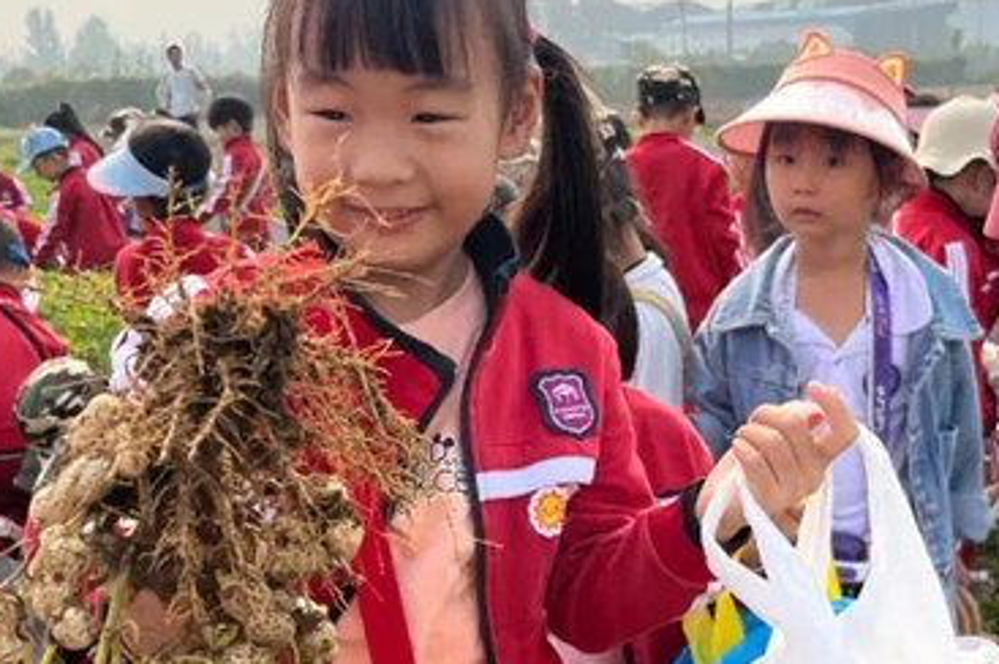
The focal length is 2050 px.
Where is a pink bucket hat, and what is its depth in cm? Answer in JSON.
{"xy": [831, 102], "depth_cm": 247.5}
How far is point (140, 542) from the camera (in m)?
1.267
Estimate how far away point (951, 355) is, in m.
2.589
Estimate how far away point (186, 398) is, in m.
1.269
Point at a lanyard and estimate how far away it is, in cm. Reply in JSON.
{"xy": [883, 352], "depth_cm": 253.2}
